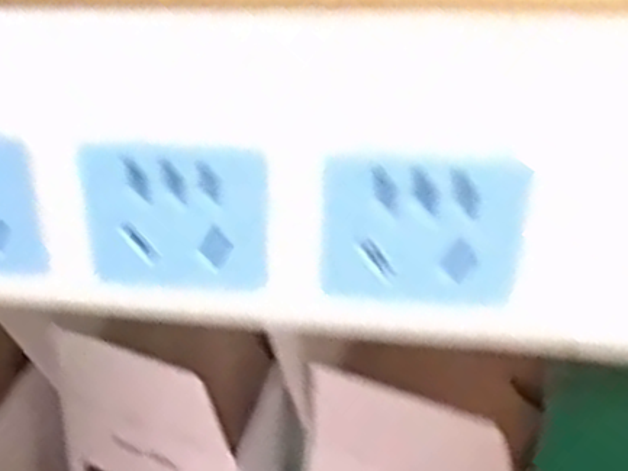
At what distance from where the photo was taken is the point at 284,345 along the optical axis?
1.800 ft

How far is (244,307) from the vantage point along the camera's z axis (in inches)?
7.48

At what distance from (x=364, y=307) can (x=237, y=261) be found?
0.02 meters

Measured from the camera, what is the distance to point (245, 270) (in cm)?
18.5

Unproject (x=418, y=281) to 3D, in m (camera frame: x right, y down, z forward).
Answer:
(0.017, 0.008, 0.183)

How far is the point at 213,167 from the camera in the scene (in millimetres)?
169

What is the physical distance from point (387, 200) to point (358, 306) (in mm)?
24

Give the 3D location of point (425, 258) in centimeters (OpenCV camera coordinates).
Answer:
(1.8, 0.4, 18.1)

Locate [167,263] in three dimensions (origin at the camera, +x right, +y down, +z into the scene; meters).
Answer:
(-0.027, 0.005, 0.184)

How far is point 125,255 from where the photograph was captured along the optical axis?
0.18 meters

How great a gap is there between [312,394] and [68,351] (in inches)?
5.24

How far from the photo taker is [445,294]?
18.4 centimetres

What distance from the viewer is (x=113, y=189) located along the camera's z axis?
0.17m

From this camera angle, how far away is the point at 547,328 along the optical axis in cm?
18.7

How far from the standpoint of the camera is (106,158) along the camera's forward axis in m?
0.17
